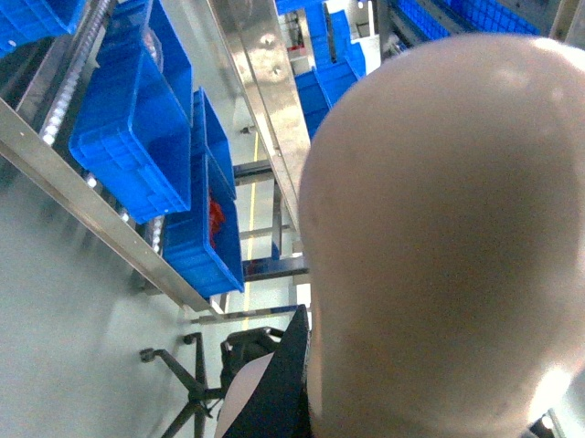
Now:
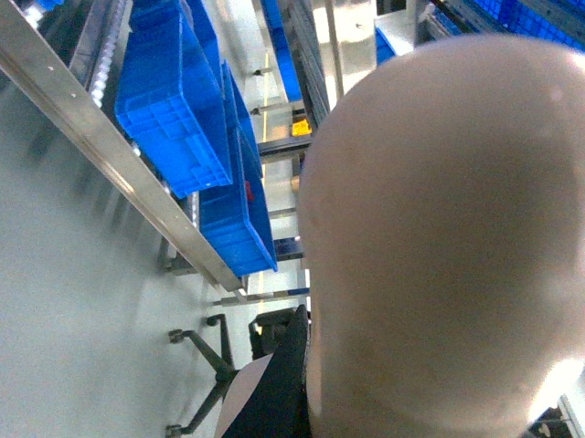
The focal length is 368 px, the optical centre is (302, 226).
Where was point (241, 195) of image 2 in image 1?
[203, 219]
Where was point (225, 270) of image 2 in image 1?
[190, 291]
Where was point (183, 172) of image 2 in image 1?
[140, 199]
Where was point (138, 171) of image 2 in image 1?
[92, 200]
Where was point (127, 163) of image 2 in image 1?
[81, 194]
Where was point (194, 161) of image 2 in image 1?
[149, 190]
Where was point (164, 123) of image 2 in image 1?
[117, 156]
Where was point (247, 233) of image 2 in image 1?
[207, 256]
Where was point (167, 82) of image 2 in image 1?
[120, 118]
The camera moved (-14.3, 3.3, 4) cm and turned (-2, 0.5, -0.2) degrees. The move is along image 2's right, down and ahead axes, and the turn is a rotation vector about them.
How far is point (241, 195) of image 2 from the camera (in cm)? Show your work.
Match in image 1: (203, 219)
Lens distortion: small
With the camera's turn undone = (203, 219) rotated by (2, -0.5, 0.2) degrees = (199, 206)
Disparity in x = 199 - 241 = -42 px
Pixels from centre = 199 - 302 = -103 px
Depth = (focal length × move right - pixels from centre × move ahead) / disparity = (368 × (-14.3) - (-103) × 4) / (-42) = (-5262.4 - (-412)) / (-42) = -4850.4 / (-42) = 115.5 cm
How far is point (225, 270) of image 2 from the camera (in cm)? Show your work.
Match in image 1: (190, 291)
Lens distortion: small
With the camera's turn undone = (190, 291) rotated by (2, -0.5, 0.2) degrees = (187, 278)
Disparity in x = 187 - 225 = -38 px
Pixels from centre = 187 - 302 = -115 px
Depth = (focal length × move right - pixels from centre × move ahead) / disparity = (368 × (-14.3) - (-115) × 4) / (-38) = (-5262.4 - (-460)) / (-38) = -4802.4 / (-38) = 126.4 cm
